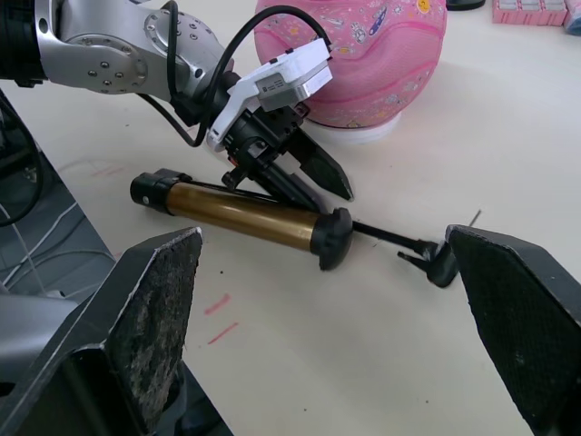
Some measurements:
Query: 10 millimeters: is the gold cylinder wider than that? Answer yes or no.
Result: Yes
